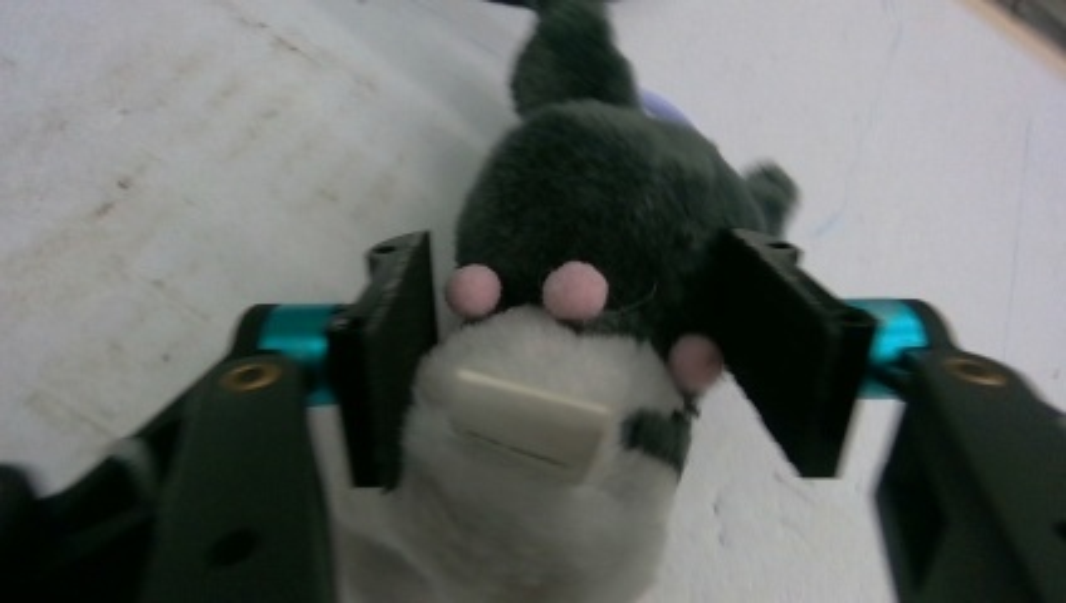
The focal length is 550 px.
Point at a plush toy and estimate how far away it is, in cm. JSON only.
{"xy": [519, 518], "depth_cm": 7.8}
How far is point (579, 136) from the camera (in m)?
0.089
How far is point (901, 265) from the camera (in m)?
0.183
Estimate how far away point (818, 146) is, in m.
0.192
